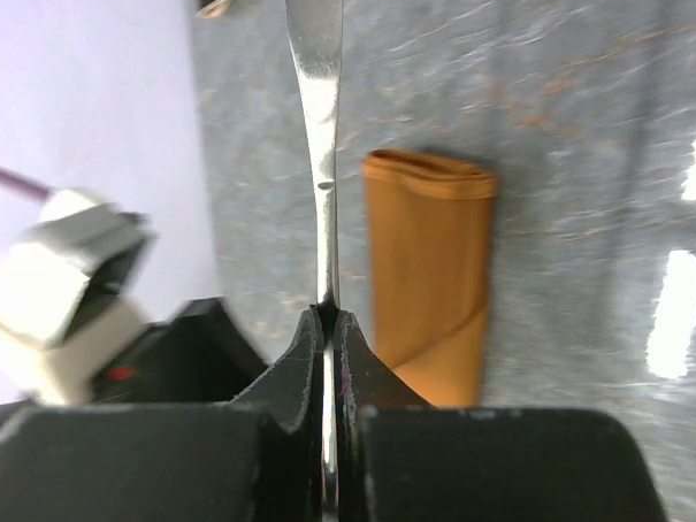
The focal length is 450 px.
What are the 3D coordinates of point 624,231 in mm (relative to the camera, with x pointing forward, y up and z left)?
(177, 12, -108)

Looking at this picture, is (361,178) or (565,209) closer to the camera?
(565,209)

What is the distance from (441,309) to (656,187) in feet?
0.385

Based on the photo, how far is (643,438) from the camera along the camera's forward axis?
188 millimetres

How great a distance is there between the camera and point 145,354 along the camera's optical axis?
179mm

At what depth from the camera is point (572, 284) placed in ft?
0.656

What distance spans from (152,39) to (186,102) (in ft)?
0.281

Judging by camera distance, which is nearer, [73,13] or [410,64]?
[410,64]

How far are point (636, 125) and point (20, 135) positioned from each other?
0.617 metres

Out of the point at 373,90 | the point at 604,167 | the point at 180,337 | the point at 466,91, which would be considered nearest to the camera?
the point at 604,167

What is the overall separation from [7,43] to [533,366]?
0.621m

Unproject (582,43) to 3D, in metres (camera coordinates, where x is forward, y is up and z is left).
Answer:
(0.175, 0.085, -0.091)

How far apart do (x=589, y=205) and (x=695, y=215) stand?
37 mm

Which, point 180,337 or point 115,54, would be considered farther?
point 115,54

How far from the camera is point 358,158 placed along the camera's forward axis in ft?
1.017

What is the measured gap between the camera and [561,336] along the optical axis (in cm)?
21.0

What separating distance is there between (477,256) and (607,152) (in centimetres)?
7.1

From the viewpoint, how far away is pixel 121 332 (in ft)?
0.614

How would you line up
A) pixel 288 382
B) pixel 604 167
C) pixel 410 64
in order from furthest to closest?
pixel 410 64
pixel 604 167
pixel 288 382

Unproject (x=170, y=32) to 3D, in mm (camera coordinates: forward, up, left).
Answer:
(576, 298, 231)

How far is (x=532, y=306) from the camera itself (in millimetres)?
220

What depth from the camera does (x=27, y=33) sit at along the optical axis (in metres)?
0.499

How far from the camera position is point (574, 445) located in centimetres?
3.3
